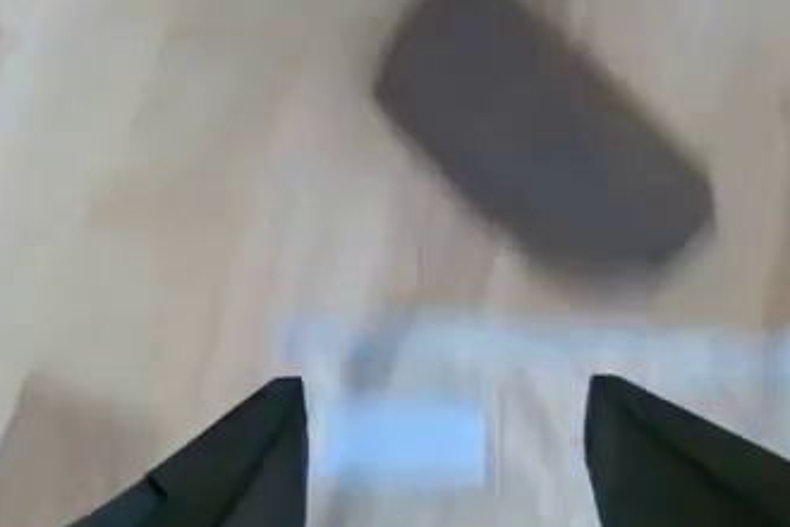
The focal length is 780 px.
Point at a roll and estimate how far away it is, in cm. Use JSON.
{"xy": [542, 149], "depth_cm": 26.3}
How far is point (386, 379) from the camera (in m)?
0.240
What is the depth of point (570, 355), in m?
0.249
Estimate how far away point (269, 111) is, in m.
0.253
